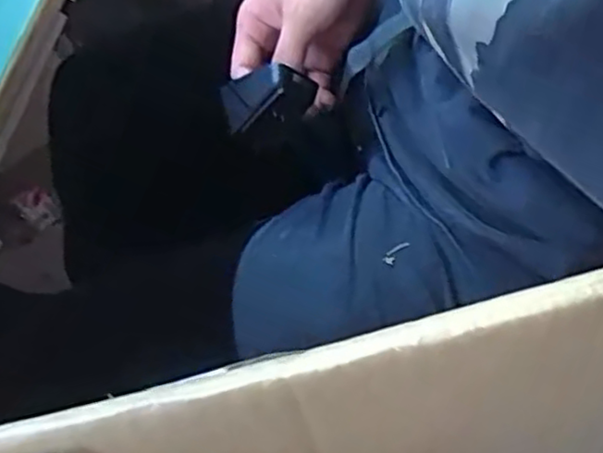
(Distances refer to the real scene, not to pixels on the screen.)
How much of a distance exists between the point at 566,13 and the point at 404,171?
0.287 m

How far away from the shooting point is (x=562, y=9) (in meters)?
0.183

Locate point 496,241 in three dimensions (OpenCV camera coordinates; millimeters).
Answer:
(120, 9, 408)

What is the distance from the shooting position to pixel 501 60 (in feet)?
0.742

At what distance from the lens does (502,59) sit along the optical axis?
8.87 inches

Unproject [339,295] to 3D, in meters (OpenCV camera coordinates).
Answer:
(0.027, 0.045, 0.451)

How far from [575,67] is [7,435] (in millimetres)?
178

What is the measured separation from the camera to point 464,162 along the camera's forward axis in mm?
423

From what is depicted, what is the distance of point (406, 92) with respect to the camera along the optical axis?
470 millimetres

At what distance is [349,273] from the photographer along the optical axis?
460 millimetres

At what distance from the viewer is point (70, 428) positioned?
0.186 m

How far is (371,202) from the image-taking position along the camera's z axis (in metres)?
0.496

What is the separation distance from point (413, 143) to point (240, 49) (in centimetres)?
14.7

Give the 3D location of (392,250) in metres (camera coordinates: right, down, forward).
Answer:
(0.062, 0.016, 0.453)

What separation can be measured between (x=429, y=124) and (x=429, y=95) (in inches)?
0.69

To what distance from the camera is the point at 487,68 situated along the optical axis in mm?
246
